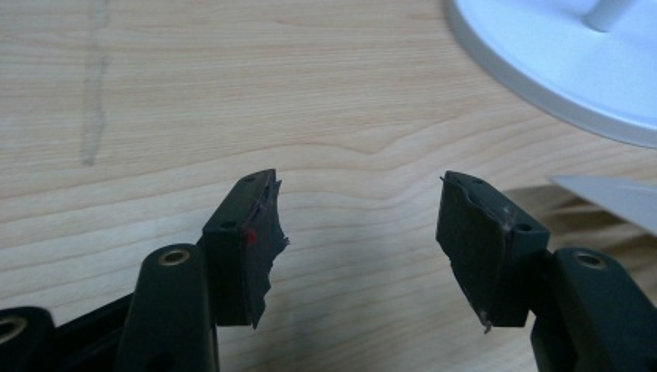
(1) Depth of point <206, 112> minus depth of point <79, 326>? (Unit: centimetres)
Solution: 9.9 centimetres
(2) Find the distance between point <564, 135> and the camera. (Unit: centimetres)
Solution: 18.3 centimetres
(3) Is point <292, 242> less than 10 centimetres from the camera?
Solution: nope
(4) Camera distance of point <253, 351>? (Unit: centimetres)
Solution: 10.8 centimetres
